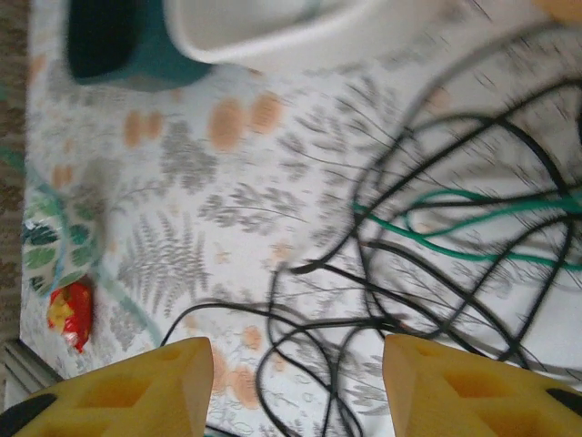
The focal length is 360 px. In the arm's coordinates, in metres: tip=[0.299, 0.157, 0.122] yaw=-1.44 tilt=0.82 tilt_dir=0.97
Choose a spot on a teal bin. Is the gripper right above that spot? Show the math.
Teal bin: pixel (120, 45)
Going straight down, the gripper lands at: (432, 299)
Error right in the image ≈ -0.279 m
Error up in the image ≈ 0.228 m
Image right, in the arm's axes = (cos(yaw), sin(yaw)) = (cos(-1.44), sin(-1.44)) = (0.130, -0.991)
Image up, in the arm's axes = (-sin(yaw), cos(yaw)) = (0.991, 0.130)
Move = error right × image right + error up × image up = -0.279 × (0.130, -0.991) + 0.228 × (0.991, 0.130) = (0.190, 0.306) m
Target = tip + move = (0.299, 0.157) + (0.190, 0.306) = (0.489, 0.463) m
Length of the move = √(0.190² + 0.306²) = 0.360 m
Lined up (within 0.02 m)? 0.360 ≥ 0.02, so no
